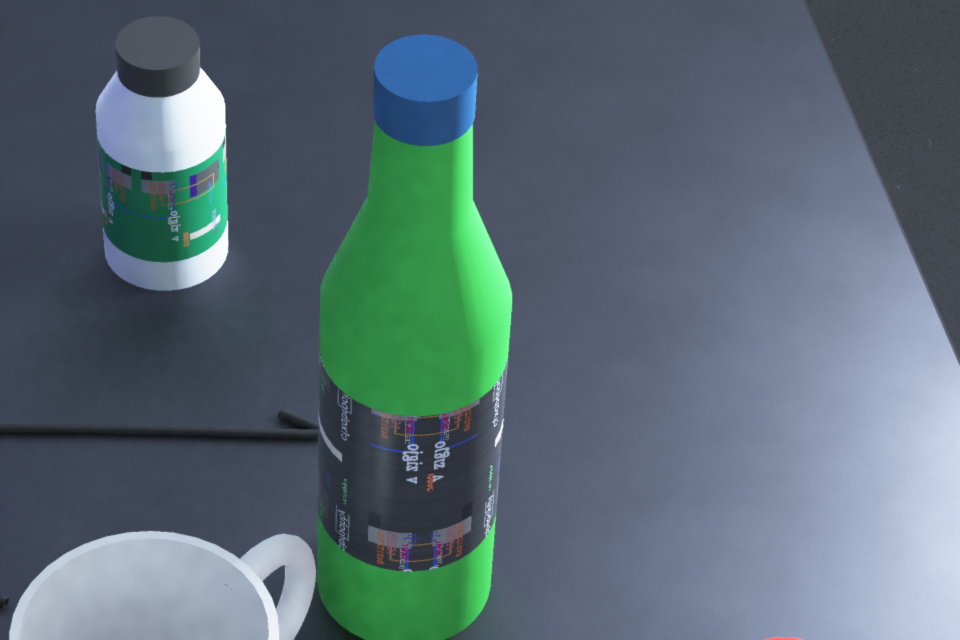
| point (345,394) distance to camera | 0.906 m |
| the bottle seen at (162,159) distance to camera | 1.050 m |
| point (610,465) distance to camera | 1.045 m |
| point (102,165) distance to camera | 1.069 m |
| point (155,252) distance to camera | 1.083 m |
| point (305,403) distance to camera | 1.060 m |
